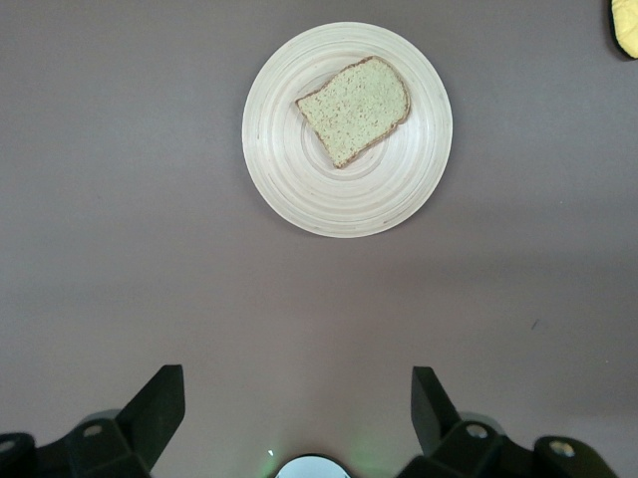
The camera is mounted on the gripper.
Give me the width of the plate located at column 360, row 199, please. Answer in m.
around 0.302 m
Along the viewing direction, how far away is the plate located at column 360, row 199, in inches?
around 23.4 in
